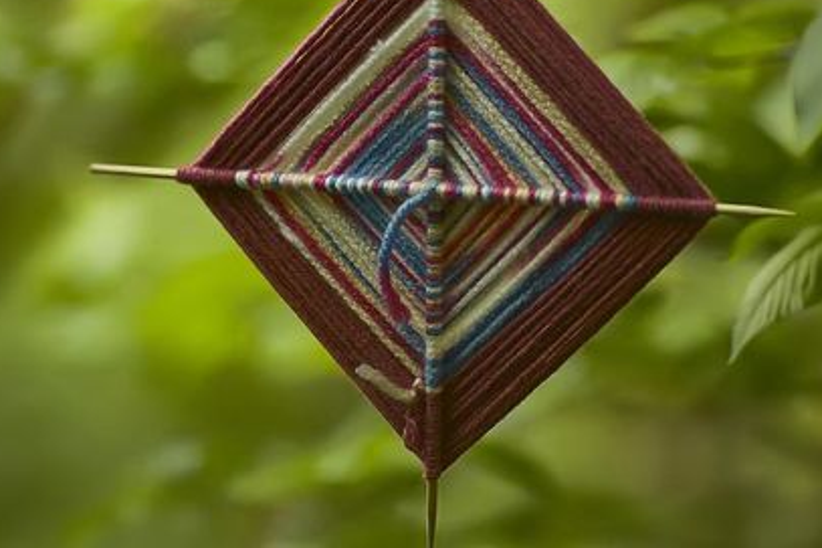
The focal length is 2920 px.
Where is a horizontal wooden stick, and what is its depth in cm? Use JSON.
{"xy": [170, 176], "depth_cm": 105.0}
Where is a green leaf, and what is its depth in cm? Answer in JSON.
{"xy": [782, 286], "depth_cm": 108.5}
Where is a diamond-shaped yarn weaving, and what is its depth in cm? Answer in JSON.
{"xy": [449, 189], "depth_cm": 101.2}
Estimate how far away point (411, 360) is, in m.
1.043
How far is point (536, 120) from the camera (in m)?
1.003
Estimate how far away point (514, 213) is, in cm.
101.8
